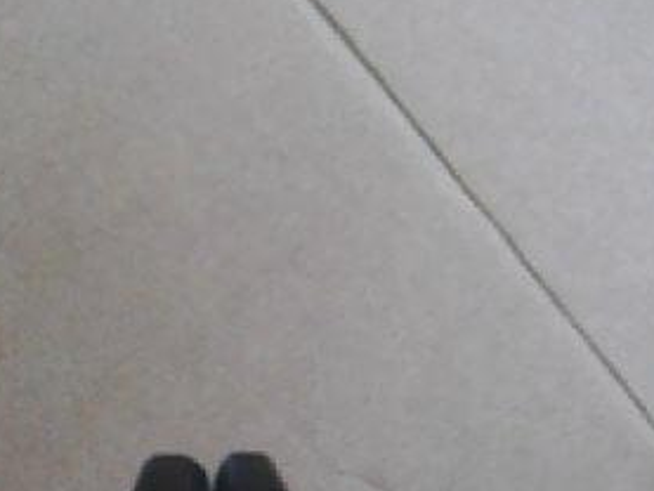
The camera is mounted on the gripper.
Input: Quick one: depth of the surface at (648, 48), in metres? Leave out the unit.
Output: 0.193
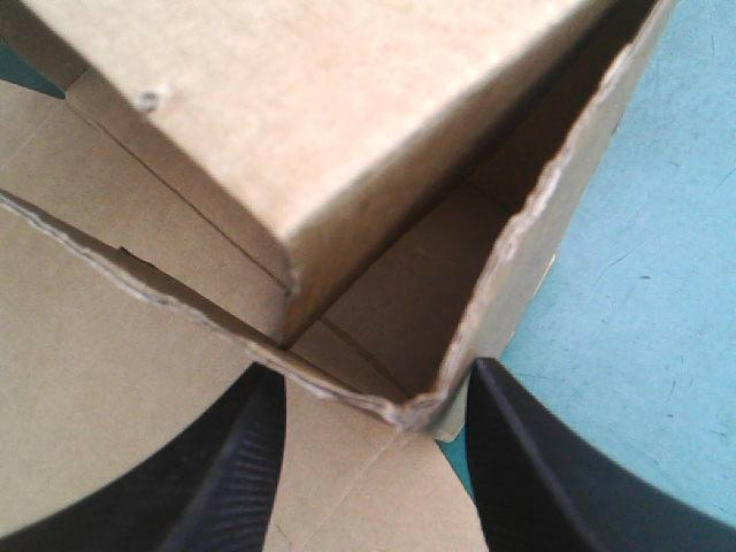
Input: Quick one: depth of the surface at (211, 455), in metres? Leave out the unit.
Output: 0.081
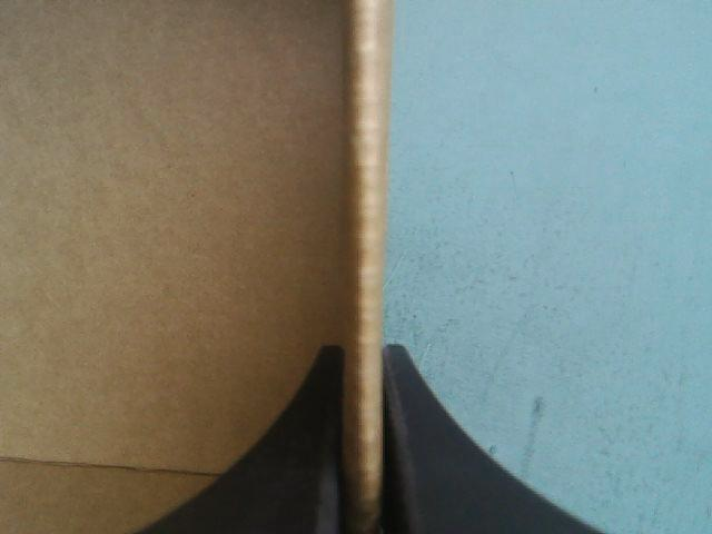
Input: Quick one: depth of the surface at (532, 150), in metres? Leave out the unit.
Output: 0.365
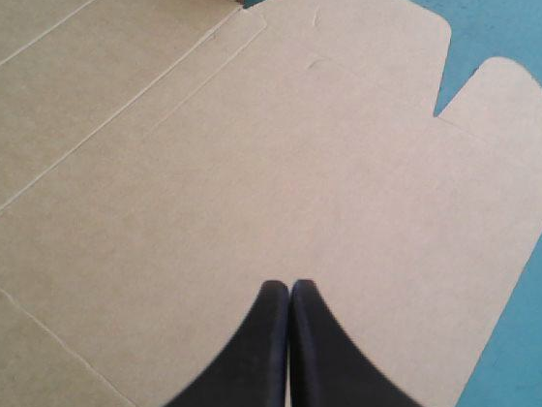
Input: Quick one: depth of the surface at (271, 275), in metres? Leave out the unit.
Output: 0.294
